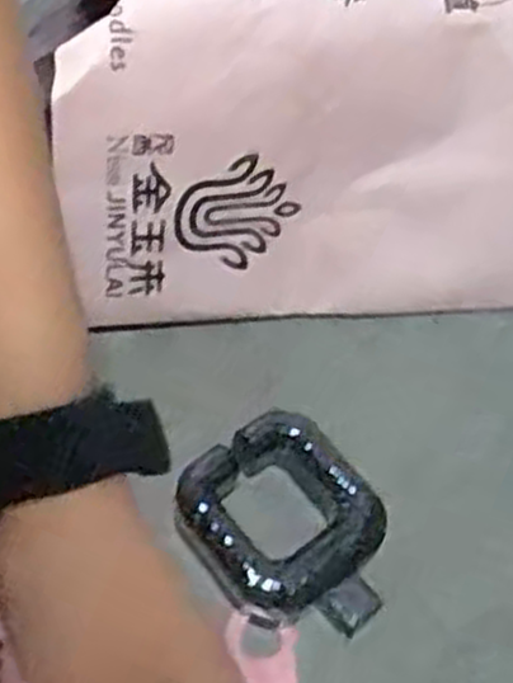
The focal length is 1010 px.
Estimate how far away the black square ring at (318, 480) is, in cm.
45.3
